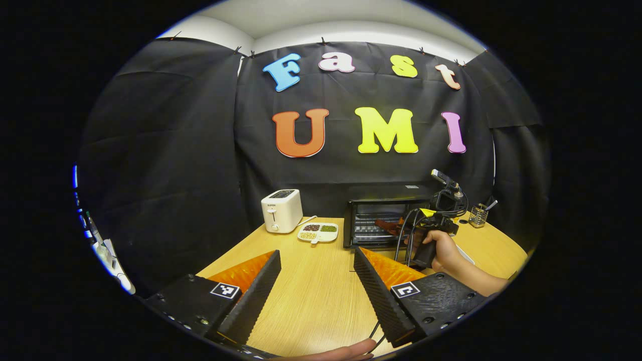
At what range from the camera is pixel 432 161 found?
2.263ft

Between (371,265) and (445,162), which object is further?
(445,162)

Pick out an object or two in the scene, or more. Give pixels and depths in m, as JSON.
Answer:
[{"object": "white toaster", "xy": [282, 210], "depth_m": 0.570}, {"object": "wooden table", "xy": [311, 296], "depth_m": 0.281}]

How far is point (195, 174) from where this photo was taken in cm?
54.5

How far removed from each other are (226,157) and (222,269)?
59.5cm

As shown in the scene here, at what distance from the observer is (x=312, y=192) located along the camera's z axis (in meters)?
0.819

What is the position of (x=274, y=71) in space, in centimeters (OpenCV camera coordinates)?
(-27.7, -79.3, 73.7)

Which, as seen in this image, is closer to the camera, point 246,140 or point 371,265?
point 371,265

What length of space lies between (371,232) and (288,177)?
0.521m

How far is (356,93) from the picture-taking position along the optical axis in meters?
0.741

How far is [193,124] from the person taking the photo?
1.620 feet

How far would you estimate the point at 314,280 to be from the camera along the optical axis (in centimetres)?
34.1

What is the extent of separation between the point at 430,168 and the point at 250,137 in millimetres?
981

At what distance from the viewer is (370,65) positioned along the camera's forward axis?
68.7 cm

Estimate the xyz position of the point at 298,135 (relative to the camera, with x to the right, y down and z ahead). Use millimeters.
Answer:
(-110, -287, 801)

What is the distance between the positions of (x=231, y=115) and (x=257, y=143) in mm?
233

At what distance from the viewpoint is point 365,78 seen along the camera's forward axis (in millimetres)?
713

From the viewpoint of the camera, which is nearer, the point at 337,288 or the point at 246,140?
the point at 337,288
